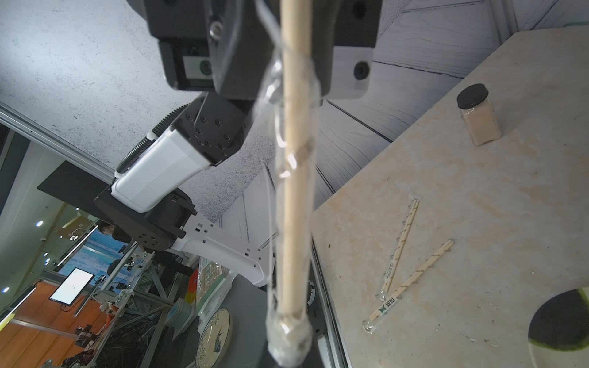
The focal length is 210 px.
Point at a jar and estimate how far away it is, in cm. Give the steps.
Pixel: (475, 105)
Edge pixels: (468, 86), (488, 141)
Size in pixels = √((488 - 468)² + (141 - 86)²) = 59 px
Real size ≈ 10.5 cm
Distance = focal length · real size / size in pixels = 210 · 10.5 / 59 = 37.4 cm
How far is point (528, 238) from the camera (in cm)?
29.1
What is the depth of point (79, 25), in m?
0.435
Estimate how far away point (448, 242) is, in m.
0.356
